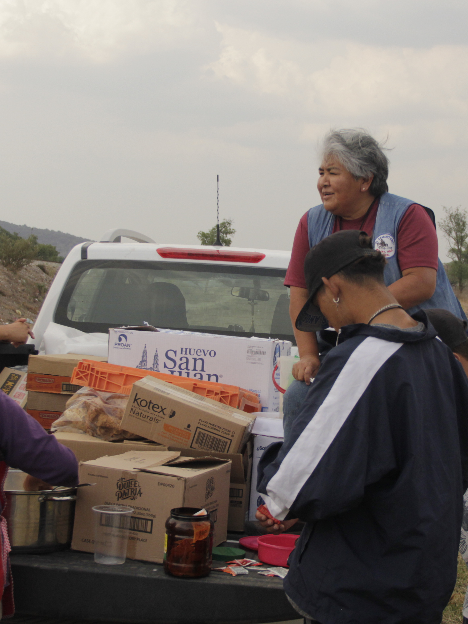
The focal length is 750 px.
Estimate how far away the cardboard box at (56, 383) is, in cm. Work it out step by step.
Edge pixels: (26, 381), (81, 387)
Real span ≈ 25.9 cm
Span in pixels = √((81 - 26)² + (387 - 381)²) = 55 px
Distance = focal length · real span / span in pixels = 750 · 25.9 / 55 = 353.2 cm
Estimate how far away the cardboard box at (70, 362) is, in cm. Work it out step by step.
Edge pixels: (28, 360), (106, 360)
Real span ≈ 36.7 cm
Span in pixels = 106 - 28 = 78 px
Distance = focal length · real span / span in pixels = 750 · 36.7 / 78 = 352.9 cm
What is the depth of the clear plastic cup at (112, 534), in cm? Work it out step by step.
Edge pixels: (112, 504), (112, 564)
Real span ≈ 21.4 cm
Span in pixels = 564 - 504 = 60 px
Distance = focal length · real span / span in pixels = 750 · 21.4 / 60 = 267.5 cm
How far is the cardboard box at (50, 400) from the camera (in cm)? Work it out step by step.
Edge pixels: (27, 392), (71, 395)
Real span ≈ 20.8 cm
Span in pixels = √((71 - 27)² + (395 - 392)²) = 44 px
Distance = focal length · real span / span in pixels = 750 · 20.8 / 44 = 354.5 cm
